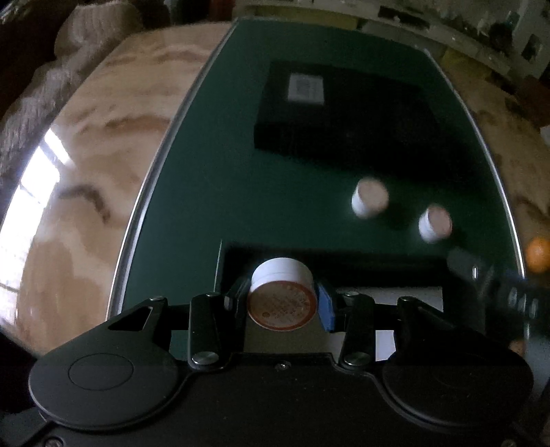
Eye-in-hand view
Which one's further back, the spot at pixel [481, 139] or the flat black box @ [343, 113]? the spot at pixel [481, 139]
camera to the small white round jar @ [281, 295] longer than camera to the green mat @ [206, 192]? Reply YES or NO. NO
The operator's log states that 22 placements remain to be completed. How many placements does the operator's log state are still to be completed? 22 placements
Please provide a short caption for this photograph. Robot gripper above a dark green surface
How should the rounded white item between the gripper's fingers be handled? It should be held gently by its sides and kept steady so that it does not slip.
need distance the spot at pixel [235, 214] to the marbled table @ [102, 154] 10.1 in
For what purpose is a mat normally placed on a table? It is normally used to protect the surface and provide a defined working area.
